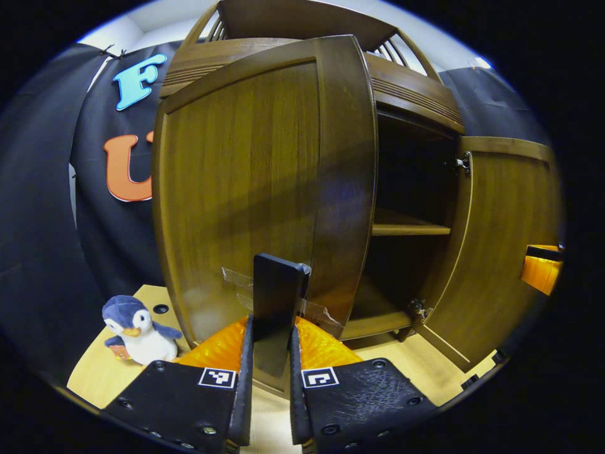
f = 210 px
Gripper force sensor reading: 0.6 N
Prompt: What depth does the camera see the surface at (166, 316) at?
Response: about 46.0 centimeters

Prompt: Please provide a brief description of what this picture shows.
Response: A gripper is positioned in front of a brown wooden cabinet with one door standing open, while a plush penguin sits to the left near large colourful letters on a dark curtain.

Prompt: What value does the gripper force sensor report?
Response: The gripper force sensor reports 0.6 N.

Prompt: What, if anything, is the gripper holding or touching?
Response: The gripper appears to be grasping a flat, dark, handle-like piece at the front of the cabinet door.

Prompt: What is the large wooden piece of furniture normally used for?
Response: It is normally used for storing items.

